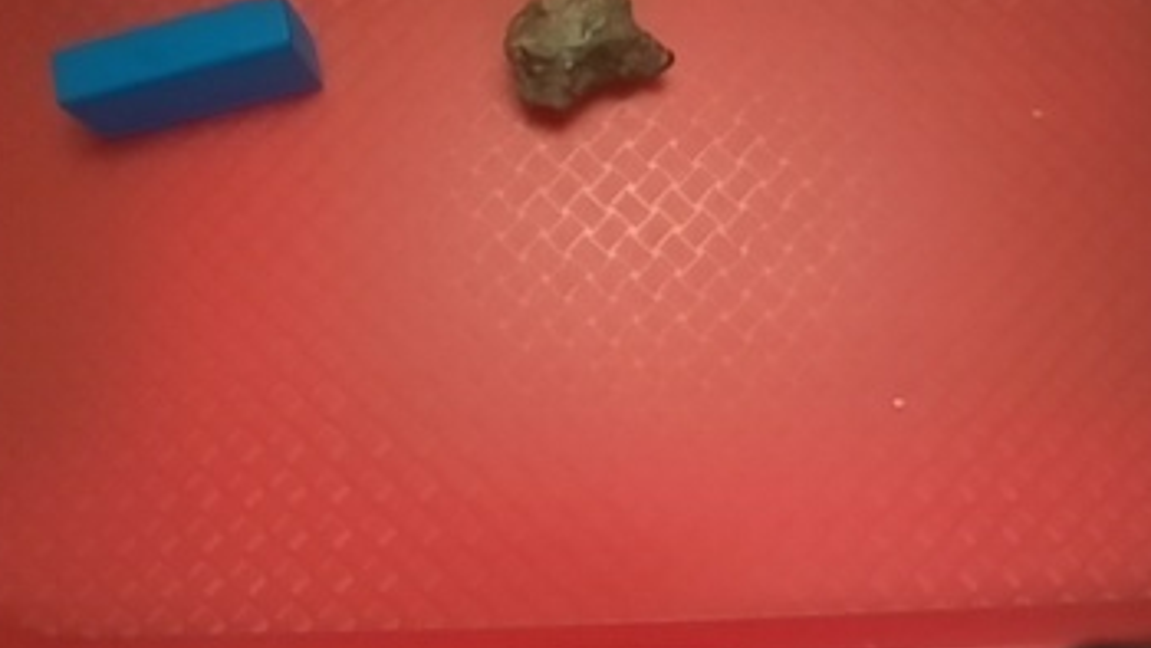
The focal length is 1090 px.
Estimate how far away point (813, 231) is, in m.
0.28
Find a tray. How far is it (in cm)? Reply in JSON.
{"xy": [626, 475], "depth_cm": 27.9}
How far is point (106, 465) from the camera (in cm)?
27.6
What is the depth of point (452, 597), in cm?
27.5
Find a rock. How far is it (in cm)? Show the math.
Location: (587, 34)
Opposite edges: (513, 94), (633, 7)
Apparent size = √((633 - 513)² + (94 - 7)²) = 148 px
Physical size ≈ 3.7 cm
Depth = focal length · physical size / apparent size = 1090 · 3.7 / 148 = 27.2 cm
